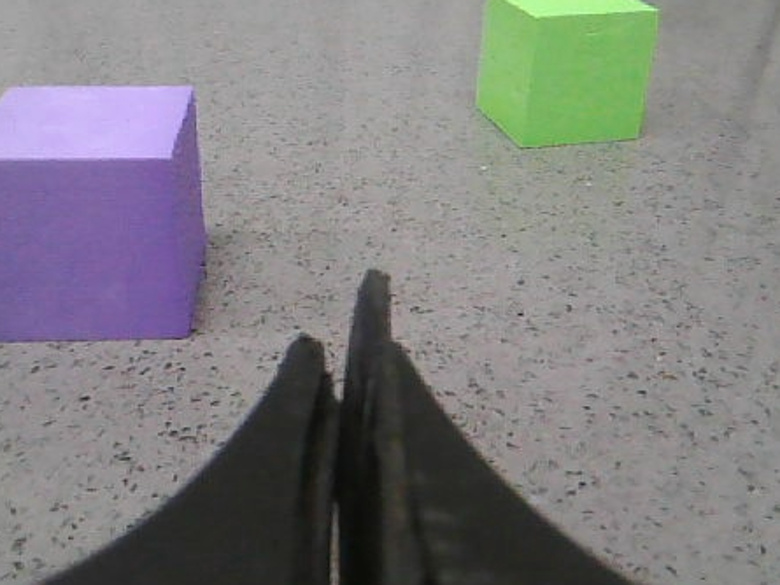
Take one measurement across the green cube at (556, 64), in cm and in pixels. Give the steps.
Real size ≈ 8.0 cm
Opposite edges: (481, 64), (651, 64)
Size in the image = 651 - 481 = 170 px
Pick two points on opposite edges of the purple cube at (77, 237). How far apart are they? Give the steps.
Real size ≈ 8.2 cm
Opposite edges: (72, 86), (81, 338)
Size in the image = √((81 - 72)² + (338 - 86)²) = 252 px
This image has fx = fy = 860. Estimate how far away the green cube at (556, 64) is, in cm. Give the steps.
Distance from the camera = focal length · real size / size in the image = 860 · 8.0 / 170 = 40.5 cm
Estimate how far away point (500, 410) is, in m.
0.23
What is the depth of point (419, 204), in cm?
34.5
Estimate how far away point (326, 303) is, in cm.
27.7
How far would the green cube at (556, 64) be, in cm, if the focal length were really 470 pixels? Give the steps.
Distance from the camera = focal length · real size / size in the image = 470 · 8.0 / 170 = 22.1 cm
